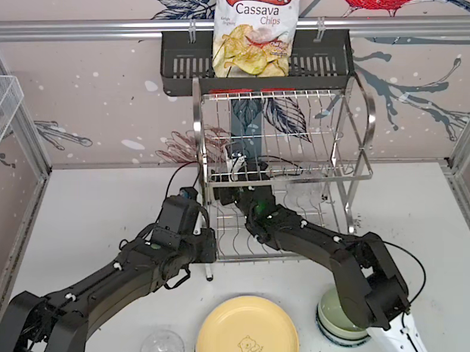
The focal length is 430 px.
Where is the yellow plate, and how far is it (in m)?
(246, 348), 0.862 m
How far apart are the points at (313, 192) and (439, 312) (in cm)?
38.2
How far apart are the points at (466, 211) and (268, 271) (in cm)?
58.1
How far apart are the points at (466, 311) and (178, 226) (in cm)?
67.8
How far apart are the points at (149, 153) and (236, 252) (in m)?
0.449
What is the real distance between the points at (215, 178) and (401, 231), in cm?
49.1
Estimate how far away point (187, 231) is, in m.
0.735
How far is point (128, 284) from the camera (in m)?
0.584
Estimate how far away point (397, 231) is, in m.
1.088
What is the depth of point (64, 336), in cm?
45.7
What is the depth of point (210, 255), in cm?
82.5
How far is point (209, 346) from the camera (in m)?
0.862
